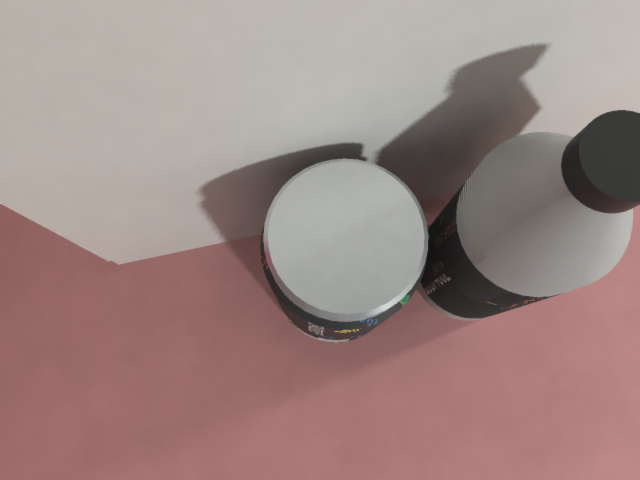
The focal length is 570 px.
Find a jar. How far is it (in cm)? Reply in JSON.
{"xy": [343, 248], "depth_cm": 23.2}
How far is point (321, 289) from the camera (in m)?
0.23
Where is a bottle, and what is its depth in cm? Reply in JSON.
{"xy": [536, 219], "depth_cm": 20.6}
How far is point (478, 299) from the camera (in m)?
0.28
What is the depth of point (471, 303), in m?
0.30
